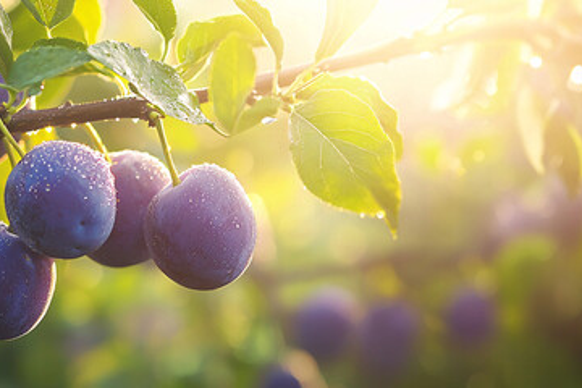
1. From this vantage point, how far off is the plum @ 201,228 (centimetres)?
42.0 centimeters
2. how far away is the plum stem @ 165,146 from the camera in this shot
(Unit: centimetres)
41.9 centimeters
3. Please tell me the depth of the green leaf @ 345,154 as seen from the camera. (Unit: centimetres)
42.2 centimeters
4. Using depth, how far is the plum @ 201,228 from the cluster of plums @ 92,228 (centimetres)?
4.3 centimeters
5. Which of the surface at 167,220 and the surface at 49,60 is the camera farther from?
the surface at 167,220
6. distance the plum stem @ 165,146 and the green leaf @ 345,154
(Unit: centimetres)
7.0 centimeters
